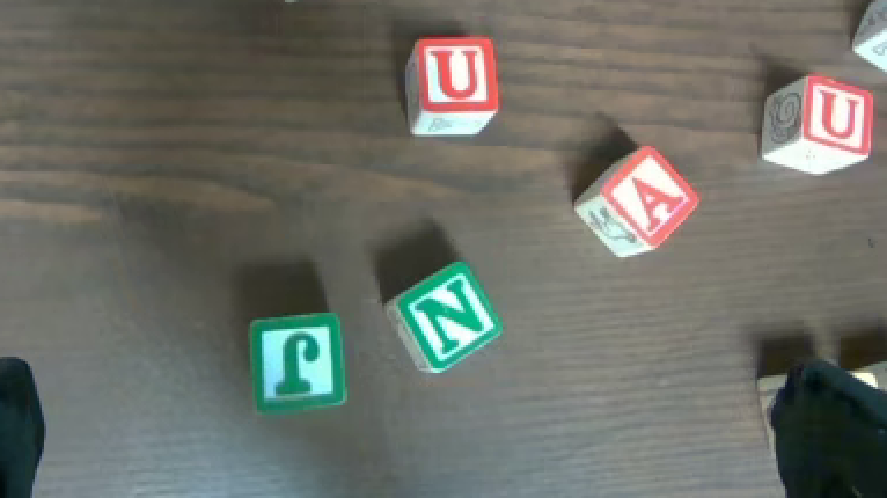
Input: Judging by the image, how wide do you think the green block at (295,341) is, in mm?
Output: 31
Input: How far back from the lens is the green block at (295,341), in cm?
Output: 25.3
